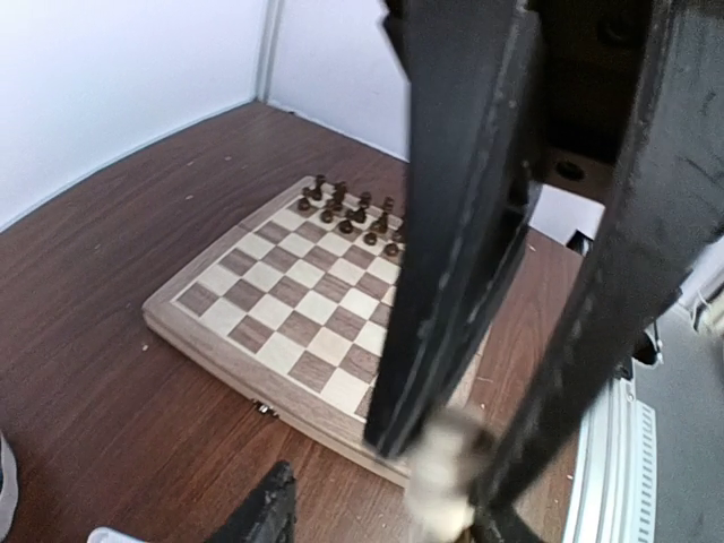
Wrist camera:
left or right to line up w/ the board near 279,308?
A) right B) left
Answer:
B
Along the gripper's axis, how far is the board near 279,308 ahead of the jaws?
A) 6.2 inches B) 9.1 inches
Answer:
B
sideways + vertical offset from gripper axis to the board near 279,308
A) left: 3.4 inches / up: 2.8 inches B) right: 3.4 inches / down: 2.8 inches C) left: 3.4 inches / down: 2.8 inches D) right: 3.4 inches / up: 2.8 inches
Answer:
C
